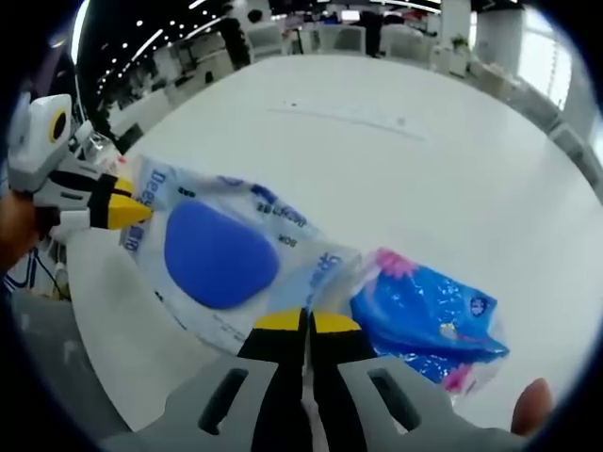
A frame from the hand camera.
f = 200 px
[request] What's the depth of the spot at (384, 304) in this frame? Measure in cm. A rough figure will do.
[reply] 12cm.
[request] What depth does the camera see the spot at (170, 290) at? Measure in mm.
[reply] 147mm.
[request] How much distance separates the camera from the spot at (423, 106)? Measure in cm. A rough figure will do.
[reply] 30cm.
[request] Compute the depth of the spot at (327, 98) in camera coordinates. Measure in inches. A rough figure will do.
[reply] 13in.
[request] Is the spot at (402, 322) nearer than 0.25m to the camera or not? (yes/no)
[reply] Yes.
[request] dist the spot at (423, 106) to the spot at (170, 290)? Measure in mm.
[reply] 494mm.
